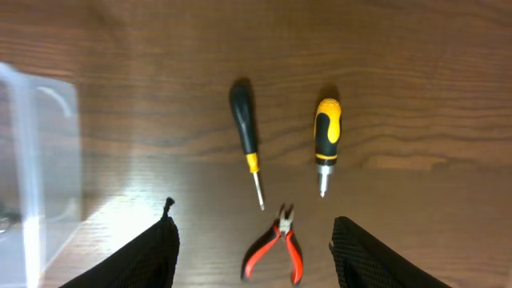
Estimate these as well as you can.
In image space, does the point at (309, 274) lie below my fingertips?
yes
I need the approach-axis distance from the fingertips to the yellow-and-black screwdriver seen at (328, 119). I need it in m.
0.197 meters
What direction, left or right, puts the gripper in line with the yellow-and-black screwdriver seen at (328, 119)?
right
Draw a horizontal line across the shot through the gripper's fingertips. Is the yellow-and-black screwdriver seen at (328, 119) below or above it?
above
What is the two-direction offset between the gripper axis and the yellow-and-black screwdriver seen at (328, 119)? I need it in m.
0.080 meters to the right, 0.023 meters down
